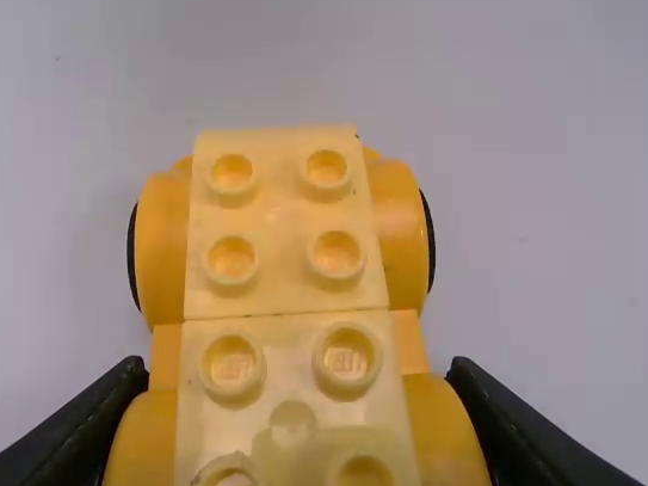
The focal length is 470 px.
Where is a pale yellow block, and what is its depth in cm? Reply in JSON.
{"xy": [292, 411], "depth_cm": 6.6}
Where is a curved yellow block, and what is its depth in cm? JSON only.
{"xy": [449, 453], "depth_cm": 6.8}
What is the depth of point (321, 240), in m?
0.077
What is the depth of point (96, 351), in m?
0.107
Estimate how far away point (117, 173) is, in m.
0.132
